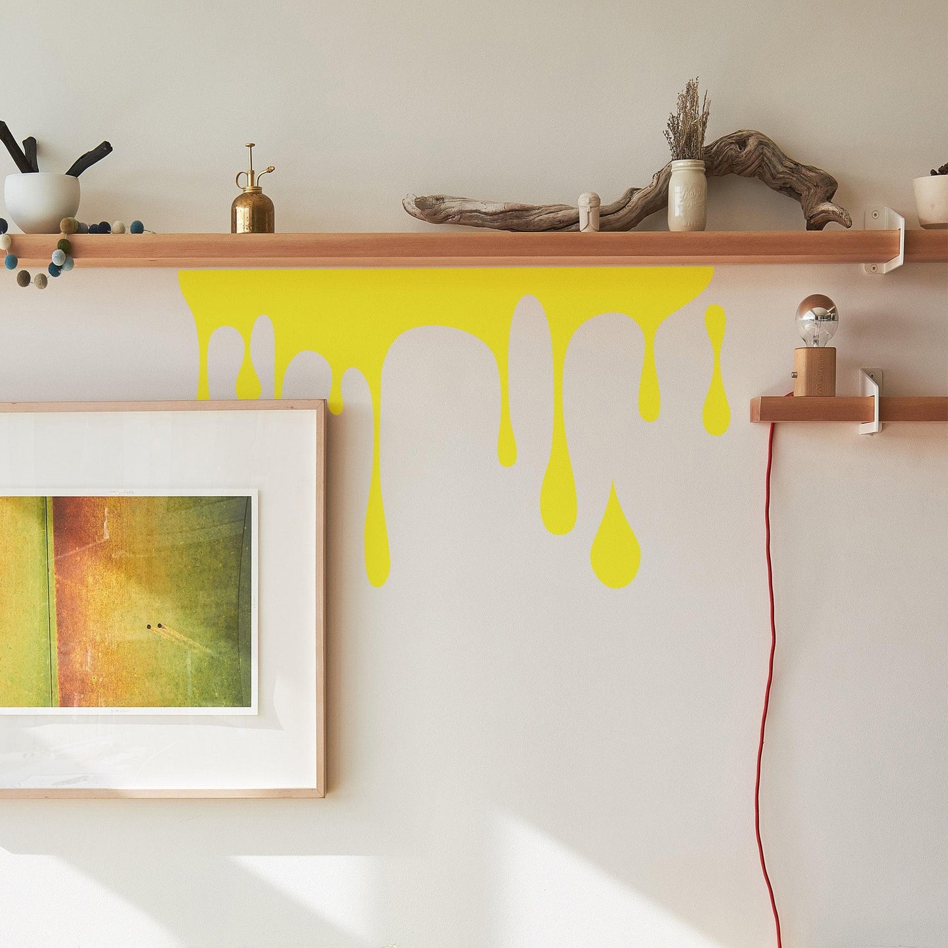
the yellow paint drip decal near (479, 313) depth	2.31 m
the knotted driftwood near (652, 195) depth value	2.24 m
depth at the dried flower bunch near (687, 124)	2.22 m
the knotted driftwood near (652, 195) to the white ceramic pot near (687, 195) straight line	0.07 m
